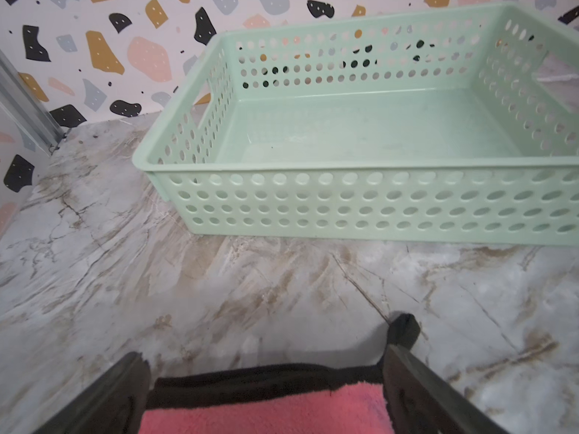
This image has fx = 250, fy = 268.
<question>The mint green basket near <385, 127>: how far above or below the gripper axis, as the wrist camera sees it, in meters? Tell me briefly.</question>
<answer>0.044 m up in the wrist view.</answer>
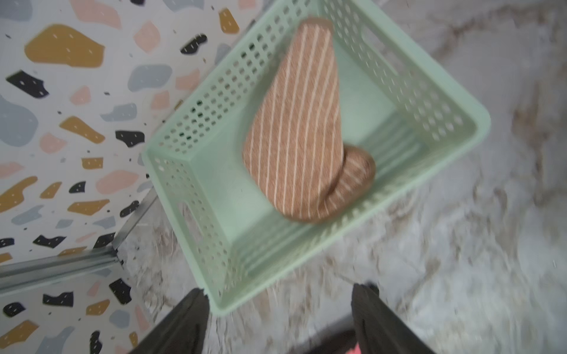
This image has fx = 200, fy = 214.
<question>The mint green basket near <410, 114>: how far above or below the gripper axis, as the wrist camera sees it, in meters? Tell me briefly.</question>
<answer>0.047 m up in the wrist view.</answer>
